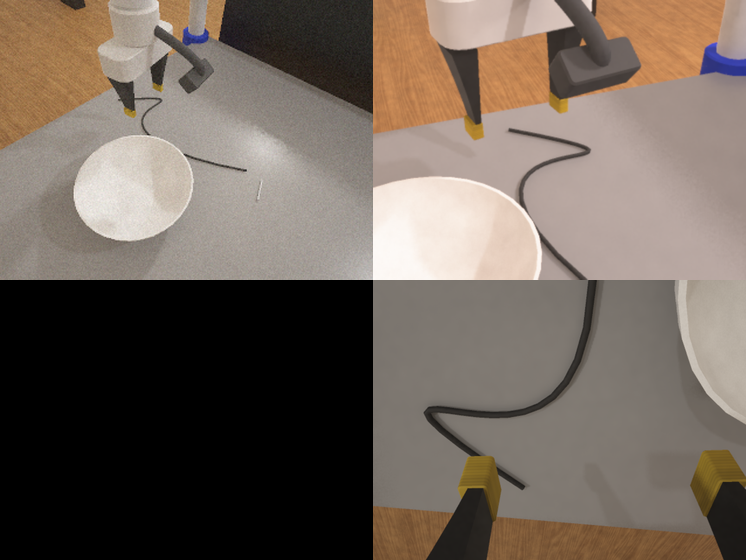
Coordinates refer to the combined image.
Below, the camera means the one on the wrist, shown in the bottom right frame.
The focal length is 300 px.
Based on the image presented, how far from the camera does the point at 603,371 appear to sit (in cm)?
20.8

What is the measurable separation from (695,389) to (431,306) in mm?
183

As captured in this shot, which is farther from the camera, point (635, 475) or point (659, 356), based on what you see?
point (635, 475)

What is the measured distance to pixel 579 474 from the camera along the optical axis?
10.68 inches

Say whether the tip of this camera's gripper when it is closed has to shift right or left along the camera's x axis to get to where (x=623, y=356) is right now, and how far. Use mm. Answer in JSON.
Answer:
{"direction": "right", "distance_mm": 28}

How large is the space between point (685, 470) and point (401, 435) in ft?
0.793

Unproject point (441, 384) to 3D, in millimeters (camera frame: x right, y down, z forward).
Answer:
(-83, -25, 214)

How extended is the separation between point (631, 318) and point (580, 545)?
6.177 feet

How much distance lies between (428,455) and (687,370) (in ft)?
0.703

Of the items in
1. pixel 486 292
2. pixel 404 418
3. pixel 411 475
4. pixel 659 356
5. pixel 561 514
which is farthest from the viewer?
pixel 561 514

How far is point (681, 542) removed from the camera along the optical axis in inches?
73.03

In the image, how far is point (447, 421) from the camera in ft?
0.768

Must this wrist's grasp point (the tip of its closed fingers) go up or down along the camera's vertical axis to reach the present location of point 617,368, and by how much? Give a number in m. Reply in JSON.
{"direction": "up", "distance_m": 0.055}

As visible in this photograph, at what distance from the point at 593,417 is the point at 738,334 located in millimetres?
107

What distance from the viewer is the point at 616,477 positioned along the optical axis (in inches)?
10.78

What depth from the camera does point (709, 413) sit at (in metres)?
0.230

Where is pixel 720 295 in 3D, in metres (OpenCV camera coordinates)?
(0.087, -0.067, 0.165)

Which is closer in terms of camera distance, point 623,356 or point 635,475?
point 623,356

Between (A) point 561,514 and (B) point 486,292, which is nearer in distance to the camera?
(B) point 486,292

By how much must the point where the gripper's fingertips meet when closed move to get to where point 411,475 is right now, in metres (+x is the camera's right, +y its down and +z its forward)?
(-0.147, 0.030, 0.155)

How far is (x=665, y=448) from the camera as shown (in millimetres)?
252

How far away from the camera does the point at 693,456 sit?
25.8cm

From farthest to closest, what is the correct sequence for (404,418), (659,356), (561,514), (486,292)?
1. (561,514)
2. (404,418)
3. (659,356)
4. (486,292)

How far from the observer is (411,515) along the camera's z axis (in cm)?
168.3

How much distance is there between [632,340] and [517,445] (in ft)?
0.398

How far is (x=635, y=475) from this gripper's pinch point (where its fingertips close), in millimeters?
167

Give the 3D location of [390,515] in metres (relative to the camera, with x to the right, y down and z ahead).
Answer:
(-0.933, 0.527, 1.679)
